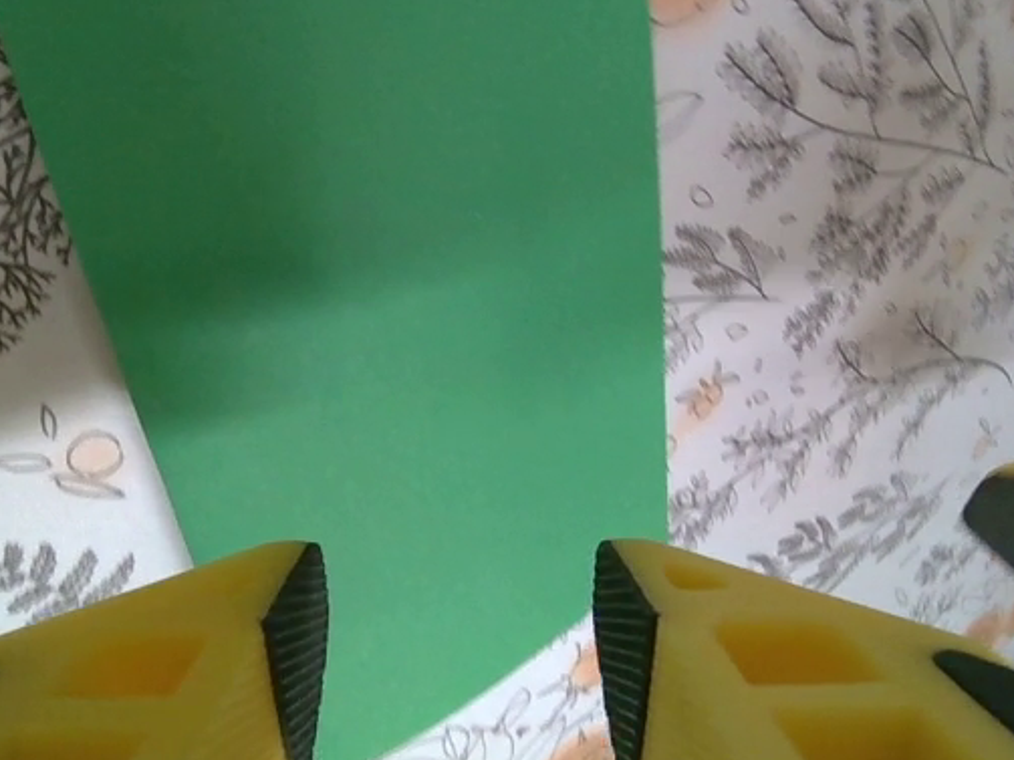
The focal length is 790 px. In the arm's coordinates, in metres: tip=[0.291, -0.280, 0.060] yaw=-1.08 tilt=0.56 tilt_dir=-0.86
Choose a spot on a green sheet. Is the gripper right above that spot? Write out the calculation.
Green sheet: pixel (329, 45)
Going straight down, the gripper lands at: (321, 423)
Offset right in the image ≈ 0.004 m
Offset up in the image ≈ 0.059 m
Image right, in the arm's axes = (cos(yaw), sin(yaw)) = (cos(-1.08), sin(-1.08)) = (0.471, -0.882)
Image up, in the arm's axes = (-sin(yaw), cos(yaw)) = (0.882, 0.471)
Move = offset right × image right + offset up × image up = 0.004 × (0.471, -0.882) + 0.059 × (0.882, 0.471) = (0.054, 0.024) m
Goal = tip + move = (0.291, -0.280) + (0.054, 0.024) = (0.345, -0.256) m
Length of the move = √(0.054² + 0.024²) = 0.059 m
Lined up (within 0.02 m)? 0.059 ≥ 0.02, so no
